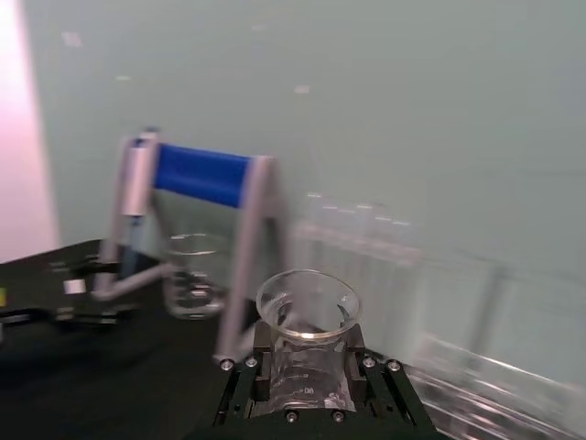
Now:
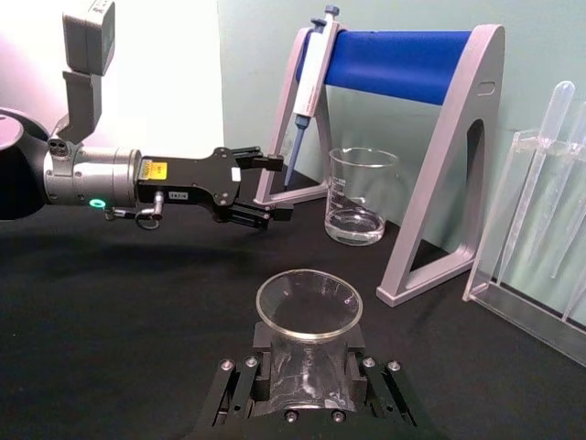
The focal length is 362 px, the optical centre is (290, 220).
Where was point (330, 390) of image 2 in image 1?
moved
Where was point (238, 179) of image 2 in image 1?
[77, 290]
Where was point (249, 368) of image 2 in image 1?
on the gripper
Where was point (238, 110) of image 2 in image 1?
[68, 194]
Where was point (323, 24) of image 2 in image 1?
[145, 141]
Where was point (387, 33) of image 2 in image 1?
[197, 152]
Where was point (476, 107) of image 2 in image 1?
[266, 209]
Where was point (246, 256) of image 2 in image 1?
[95, 354]
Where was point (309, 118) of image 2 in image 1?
[140, 217]
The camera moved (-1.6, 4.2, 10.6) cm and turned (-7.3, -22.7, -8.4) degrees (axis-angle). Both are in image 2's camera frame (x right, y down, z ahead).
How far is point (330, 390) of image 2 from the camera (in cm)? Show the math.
Same point in image 1: it moved, so can't triangulate
Estimated depth ≈ 14.1 cm
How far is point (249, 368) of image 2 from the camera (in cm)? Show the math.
Same point in image 1: it moves with the camera, so can't triangulate
Estimated depth ≈ 13.2 cm
